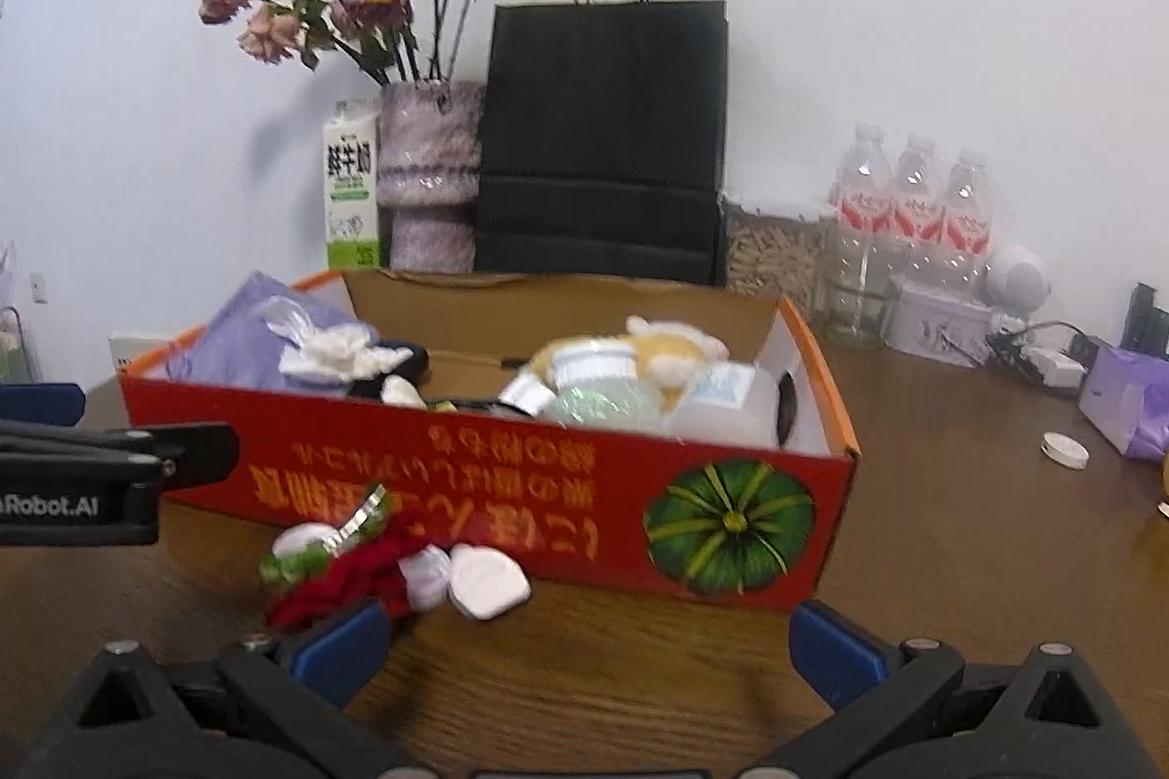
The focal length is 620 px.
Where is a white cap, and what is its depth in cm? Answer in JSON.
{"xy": [597, 358], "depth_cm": 27.8}
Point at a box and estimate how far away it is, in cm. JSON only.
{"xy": [597, 508], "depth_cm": 21.7}
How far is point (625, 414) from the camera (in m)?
0.257
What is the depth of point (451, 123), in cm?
59.5
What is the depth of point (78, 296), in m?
1.040
